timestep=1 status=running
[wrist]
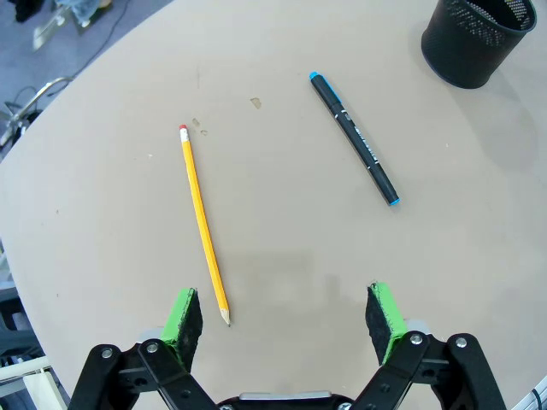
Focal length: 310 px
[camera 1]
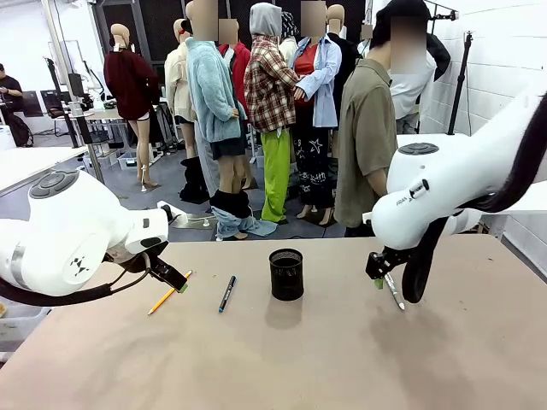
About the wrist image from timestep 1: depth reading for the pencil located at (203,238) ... 25cm
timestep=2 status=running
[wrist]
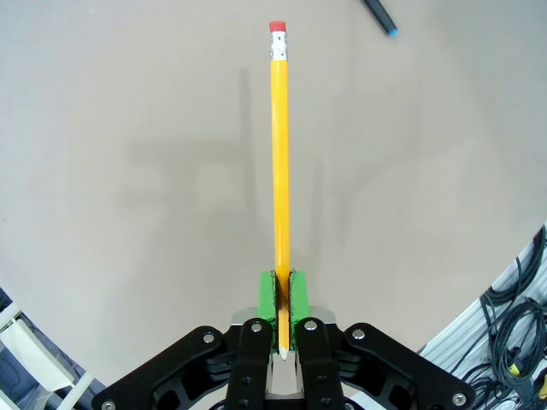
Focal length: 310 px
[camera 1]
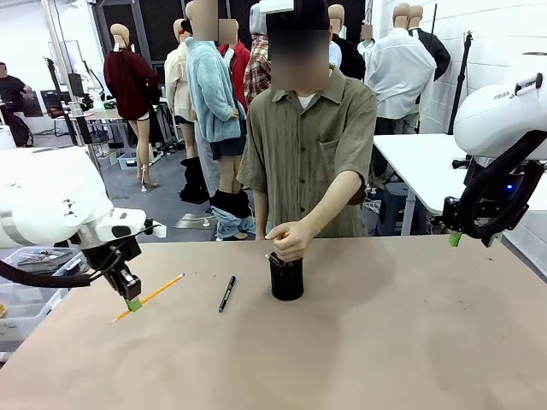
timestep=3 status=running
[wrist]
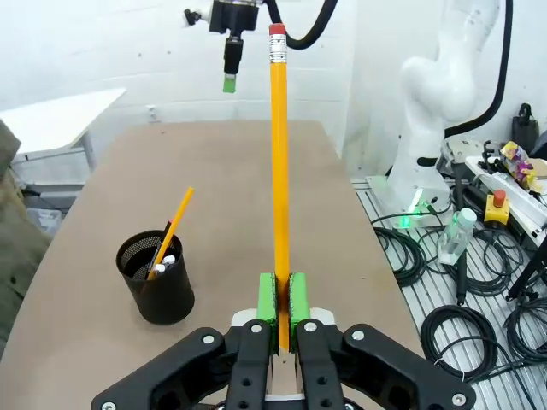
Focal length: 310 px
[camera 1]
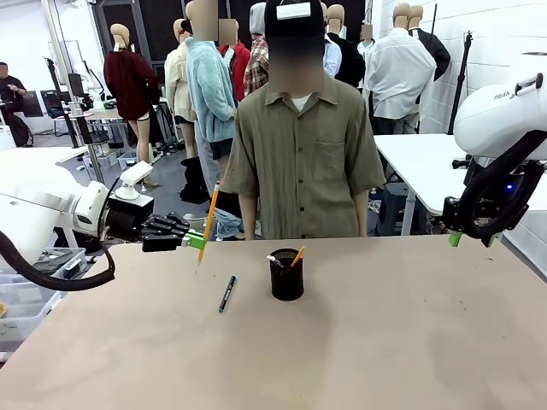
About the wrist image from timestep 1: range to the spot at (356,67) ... 26cm
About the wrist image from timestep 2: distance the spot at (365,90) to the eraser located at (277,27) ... 11cm
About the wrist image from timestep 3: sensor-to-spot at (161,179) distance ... 63cm
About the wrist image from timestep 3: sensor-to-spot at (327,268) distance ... 46cm
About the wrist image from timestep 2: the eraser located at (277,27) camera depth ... 11cm
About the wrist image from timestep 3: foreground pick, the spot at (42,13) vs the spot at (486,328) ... the spot at (486,328)
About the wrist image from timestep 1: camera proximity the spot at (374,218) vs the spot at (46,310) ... the spot at (374,218)
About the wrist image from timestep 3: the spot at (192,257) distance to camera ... 47cm
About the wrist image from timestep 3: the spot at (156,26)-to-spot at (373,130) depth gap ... 45cm
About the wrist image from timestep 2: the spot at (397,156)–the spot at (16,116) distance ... 31cm
